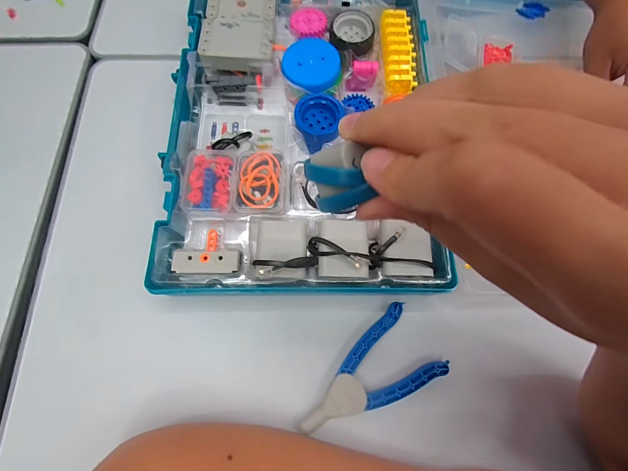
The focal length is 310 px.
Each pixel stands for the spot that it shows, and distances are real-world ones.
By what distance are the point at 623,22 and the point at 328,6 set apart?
28.5cm

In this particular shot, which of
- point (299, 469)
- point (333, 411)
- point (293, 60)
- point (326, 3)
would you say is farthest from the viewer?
point (326, 3)

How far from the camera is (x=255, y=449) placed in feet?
0.699

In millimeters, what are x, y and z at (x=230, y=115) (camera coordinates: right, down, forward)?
(-92, -133, 342)

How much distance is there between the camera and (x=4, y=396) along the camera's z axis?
262 mm

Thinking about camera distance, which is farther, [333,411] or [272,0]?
[272,0]

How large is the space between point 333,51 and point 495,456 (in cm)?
40.1

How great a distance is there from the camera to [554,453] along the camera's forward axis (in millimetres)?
257

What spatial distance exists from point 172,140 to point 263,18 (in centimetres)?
17.2

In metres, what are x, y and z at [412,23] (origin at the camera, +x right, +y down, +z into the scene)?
(0.107, -0.231, 0.336)

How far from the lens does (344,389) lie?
0.256 metres

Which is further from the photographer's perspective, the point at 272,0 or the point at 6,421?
the point at 272,0

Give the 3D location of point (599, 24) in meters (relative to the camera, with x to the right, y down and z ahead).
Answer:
(0.287, -0.212, 0.310)

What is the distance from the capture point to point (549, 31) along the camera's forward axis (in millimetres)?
385

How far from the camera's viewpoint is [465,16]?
372mm

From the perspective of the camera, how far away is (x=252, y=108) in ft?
1.130

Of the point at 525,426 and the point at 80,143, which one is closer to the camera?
the point at 525,426

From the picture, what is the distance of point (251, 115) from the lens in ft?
1.122

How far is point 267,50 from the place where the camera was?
0.316m

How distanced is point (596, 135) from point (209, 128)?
33.2 centimetres

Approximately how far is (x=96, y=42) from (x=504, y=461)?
23.66 inches

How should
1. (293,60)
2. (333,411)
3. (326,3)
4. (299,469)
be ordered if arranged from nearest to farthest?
1. (299,469)
2. (333,411)
3. (293,60)
4. (326,3)

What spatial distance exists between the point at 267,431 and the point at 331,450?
49 millimetres
